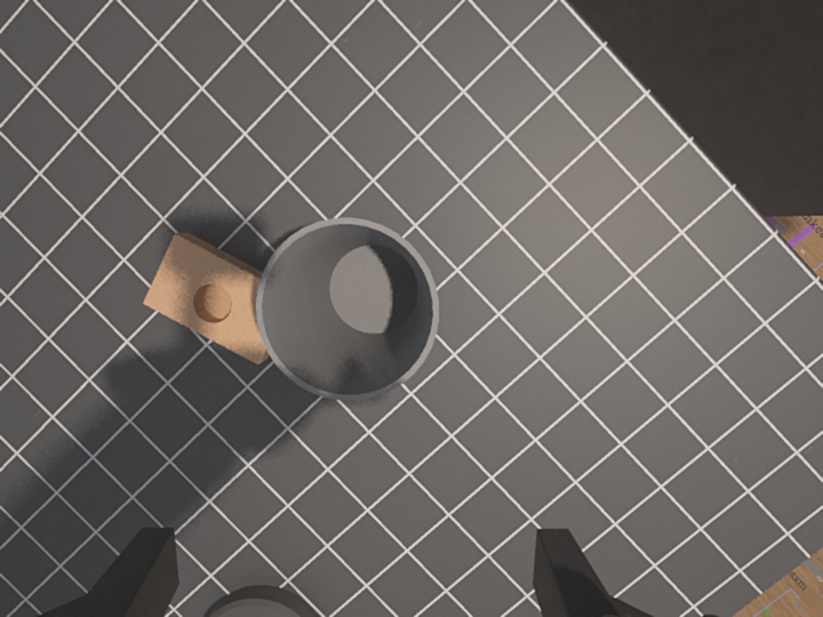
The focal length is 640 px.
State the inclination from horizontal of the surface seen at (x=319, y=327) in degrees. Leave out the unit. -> 82
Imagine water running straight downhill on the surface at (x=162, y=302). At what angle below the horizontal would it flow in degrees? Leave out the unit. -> 0
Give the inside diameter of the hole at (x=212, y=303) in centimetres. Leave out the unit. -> 2.5
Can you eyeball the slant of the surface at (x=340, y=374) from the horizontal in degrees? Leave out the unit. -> 82
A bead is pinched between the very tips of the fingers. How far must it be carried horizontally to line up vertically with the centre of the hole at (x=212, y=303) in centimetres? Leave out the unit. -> 13.8
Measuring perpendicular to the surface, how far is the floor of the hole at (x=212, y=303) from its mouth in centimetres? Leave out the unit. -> 1.8
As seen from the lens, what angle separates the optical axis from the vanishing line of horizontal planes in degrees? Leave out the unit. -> 81
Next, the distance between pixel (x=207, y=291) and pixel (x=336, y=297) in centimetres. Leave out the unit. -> 8.7
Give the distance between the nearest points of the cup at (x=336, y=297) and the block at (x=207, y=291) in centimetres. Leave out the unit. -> 1.5
